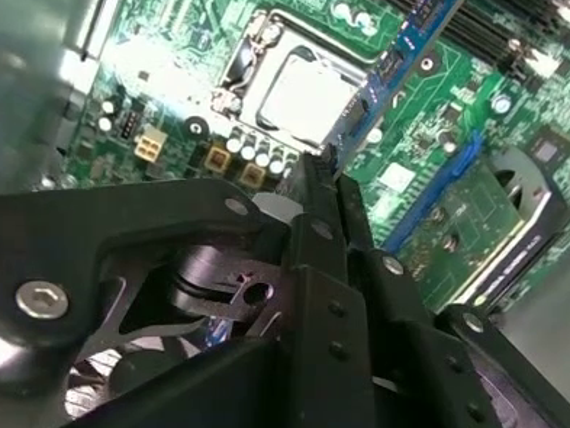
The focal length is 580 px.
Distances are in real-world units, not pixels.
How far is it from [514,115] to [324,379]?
0.217 metres

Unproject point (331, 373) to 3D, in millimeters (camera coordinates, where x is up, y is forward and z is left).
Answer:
(-22, 79, -6)

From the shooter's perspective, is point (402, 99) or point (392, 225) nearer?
point (402, 99)

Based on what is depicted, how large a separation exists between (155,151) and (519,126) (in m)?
0.166

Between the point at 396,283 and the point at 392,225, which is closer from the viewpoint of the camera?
the point at 396,283

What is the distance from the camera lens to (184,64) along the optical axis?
0.827 feet

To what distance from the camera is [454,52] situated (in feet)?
0.807

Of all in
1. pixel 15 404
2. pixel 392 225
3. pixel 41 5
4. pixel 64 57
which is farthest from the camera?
pixel 392 225

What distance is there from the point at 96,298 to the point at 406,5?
0.650 feet

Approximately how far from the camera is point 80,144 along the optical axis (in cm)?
27.2

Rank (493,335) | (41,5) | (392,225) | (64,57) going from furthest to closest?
(392,225) > (64,57) > (41,5) > (493,335)

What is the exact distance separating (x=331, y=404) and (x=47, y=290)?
0.040m

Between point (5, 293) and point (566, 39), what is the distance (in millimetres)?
224

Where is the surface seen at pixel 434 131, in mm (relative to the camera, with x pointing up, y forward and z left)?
(38, 265, -68)

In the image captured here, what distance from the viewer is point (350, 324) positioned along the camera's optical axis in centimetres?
9.4

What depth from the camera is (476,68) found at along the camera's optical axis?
0.249 metres

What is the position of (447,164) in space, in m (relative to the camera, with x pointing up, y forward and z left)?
(0.023, 0.267, -0.075)

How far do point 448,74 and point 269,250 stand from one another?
0.539ft

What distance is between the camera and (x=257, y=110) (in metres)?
0.256

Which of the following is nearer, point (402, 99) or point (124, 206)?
point (124, 206)

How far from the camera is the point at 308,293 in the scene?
0.313 ft

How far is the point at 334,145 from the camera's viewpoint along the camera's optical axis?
17.8 centimetres

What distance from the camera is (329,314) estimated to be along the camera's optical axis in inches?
3.67
